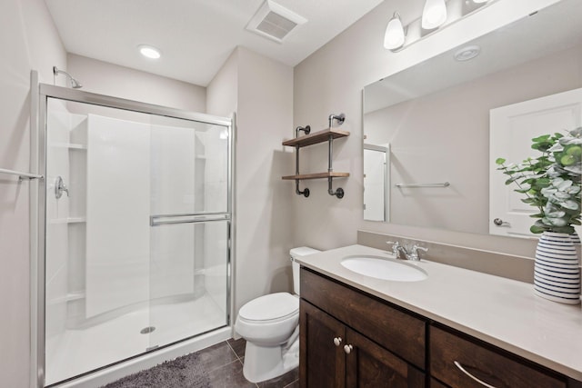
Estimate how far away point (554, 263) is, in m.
0.754
